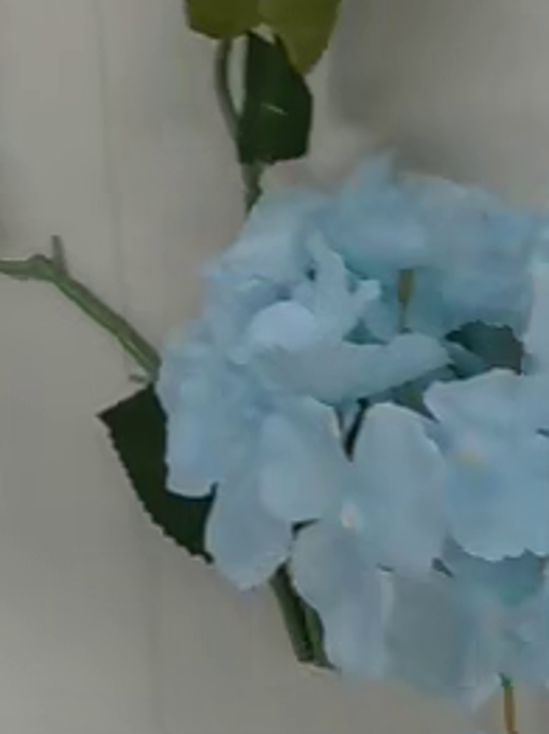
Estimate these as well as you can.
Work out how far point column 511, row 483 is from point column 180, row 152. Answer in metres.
approx. 0.182 m
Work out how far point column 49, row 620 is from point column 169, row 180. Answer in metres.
approx. 0.177 m
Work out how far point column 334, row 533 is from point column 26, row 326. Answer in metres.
approx. 0.195 m
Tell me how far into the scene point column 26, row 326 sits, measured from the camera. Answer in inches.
approx. 15.7 in
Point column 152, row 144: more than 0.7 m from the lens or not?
no
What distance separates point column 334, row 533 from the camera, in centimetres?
approx. 24.2 cm
